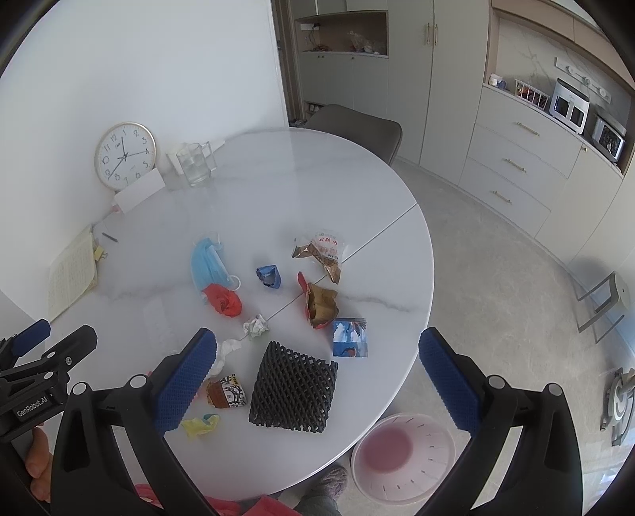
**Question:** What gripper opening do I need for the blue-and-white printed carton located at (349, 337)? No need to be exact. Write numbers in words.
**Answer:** Fifty millimetres

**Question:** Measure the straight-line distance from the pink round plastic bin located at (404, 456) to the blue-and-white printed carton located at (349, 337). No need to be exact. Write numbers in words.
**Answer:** Five hundred eighty-four millimetres

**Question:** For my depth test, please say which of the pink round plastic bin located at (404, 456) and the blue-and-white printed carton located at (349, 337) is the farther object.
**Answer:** The pink round plastic bin

